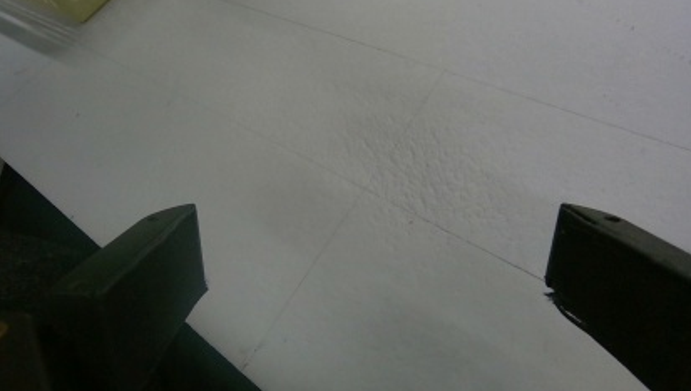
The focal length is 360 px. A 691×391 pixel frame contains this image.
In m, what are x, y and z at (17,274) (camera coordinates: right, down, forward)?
(-0.190, 0.046, 0.205)

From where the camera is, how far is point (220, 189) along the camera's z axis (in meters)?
0.217

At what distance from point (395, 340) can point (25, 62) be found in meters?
0.379

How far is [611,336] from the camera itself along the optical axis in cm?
7.8

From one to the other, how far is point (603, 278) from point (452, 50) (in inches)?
7.44

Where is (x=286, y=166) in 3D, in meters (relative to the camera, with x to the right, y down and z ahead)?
(-0.035, -0.017, 0.216)

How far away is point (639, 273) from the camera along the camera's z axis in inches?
2.72

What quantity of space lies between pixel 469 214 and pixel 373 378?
90 millimetres

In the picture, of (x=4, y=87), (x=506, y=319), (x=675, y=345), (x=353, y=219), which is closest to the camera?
(x=675, y=345)

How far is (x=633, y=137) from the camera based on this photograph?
18.7cm

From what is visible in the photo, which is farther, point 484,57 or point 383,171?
point 484,57

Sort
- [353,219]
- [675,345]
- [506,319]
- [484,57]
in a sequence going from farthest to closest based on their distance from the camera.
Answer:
[484,57], [353,219], [506,319], [675,345]

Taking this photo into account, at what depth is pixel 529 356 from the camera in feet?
0.499

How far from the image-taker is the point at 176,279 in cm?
8.2

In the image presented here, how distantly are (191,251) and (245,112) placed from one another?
167 millimetres

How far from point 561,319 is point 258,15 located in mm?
279

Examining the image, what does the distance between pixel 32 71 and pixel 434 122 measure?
336 millimetres

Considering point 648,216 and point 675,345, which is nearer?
point 675,345

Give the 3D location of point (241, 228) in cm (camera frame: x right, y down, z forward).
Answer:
(-5.9, 1.8, 20.4)

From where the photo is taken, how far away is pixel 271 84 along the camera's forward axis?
9.70 inches

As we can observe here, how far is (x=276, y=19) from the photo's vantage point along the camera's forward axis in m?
0.274

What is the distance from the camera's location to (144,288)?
6.9 cm

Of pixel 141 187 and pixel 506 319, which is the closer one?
pixel 506 319
